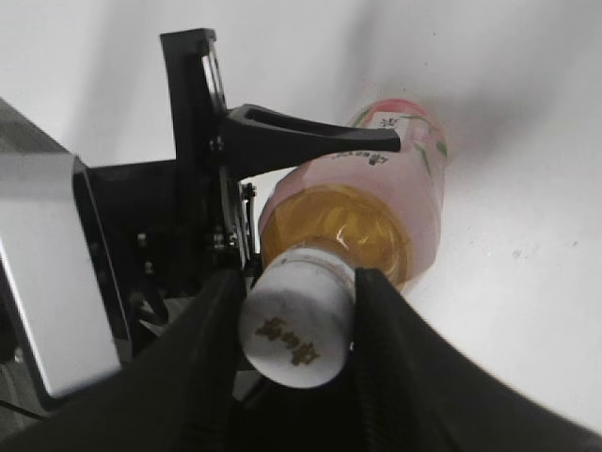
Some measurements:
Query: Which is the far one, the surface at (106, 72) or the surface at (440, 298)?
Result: the surface at (106, 72)
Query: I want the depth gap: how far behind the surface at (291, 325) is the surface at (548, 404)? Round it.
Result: 18 cm
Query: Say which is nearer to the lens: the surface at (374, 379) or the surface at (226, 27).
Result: the surface at (374, 379)
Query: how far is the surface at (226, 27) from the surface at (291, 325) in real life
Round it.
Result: 31 cm
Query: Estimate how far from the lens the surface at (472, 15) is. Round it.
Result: 28 cm
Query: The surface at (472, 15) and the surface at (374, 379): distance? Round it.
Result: 25 cm
